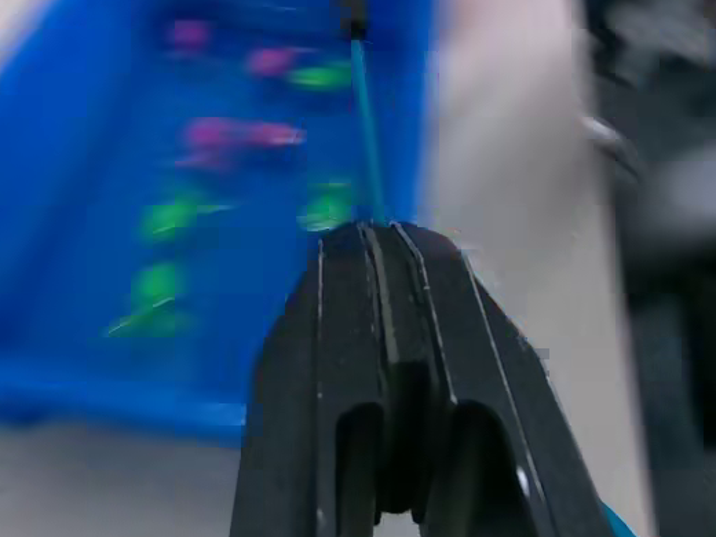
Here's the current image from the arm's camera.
What distance is the spot at pixel [208, 143] from the camera at?
26.3 cm
Which would the camera see as farther away: the spot at pixel [393, 300] or the spot at pixel [172, 316]?
the spot at pixel [172, 316]
Find the distance between the spot at pixel [442, 529] and the camera.
6.6 cm
What's the range from the camera to the spot at pixel [277, 141]?
26.8 cm
